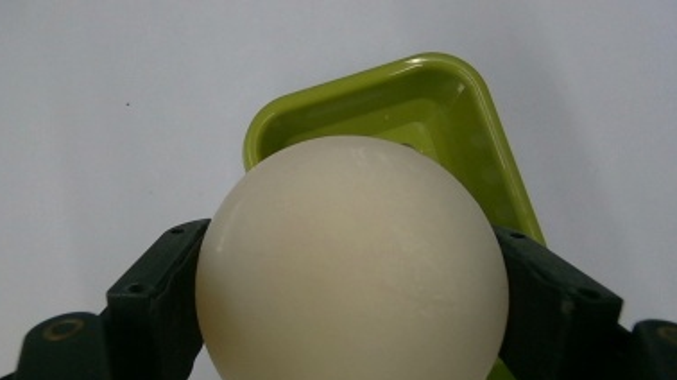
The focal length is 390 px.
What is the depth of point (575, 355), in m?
0.067
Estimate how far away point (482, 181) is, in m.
0.147
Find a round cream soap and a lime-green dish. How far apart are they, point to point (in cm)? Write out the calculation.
Round cream soap: at (353, 284), depth ≈ 7.3 cm
Lime-green dish: at (414, 103), depth ≈ 15.7 cm
Offset across the image ≈ 6.8 cm
Depth offset = 15.7 - 7.3 = 8.4 cm
Straight-line distance = √(offset across the image² + depth offset²) = √(6.8² + 8.4²) = 10.8 cm
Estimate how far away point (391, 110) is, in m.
0.158
